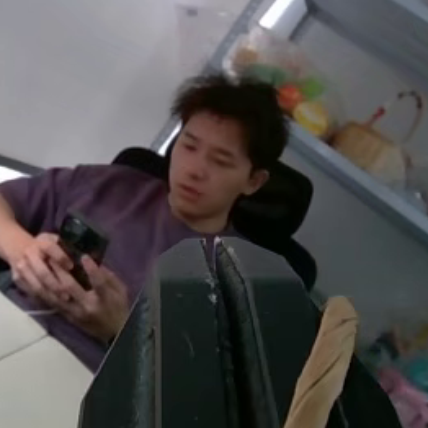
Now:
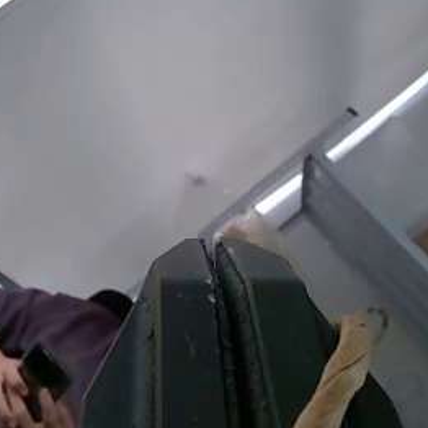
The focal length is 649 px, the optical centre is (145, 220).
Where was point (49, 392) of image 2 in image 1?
[91, 257]
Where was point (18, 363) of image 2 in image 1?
[55, 237]
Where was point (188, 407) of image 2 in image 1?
on the gripper
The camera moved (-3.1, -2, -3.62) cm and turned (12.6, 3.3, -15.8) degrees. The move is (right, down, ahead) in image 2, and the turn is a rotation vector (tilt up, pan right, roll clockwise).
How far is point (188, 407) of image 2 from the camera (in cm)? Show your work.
Match in image 1: it moves with the camera, so can't triangulate
Estimated depth ≈ 6.0 cm
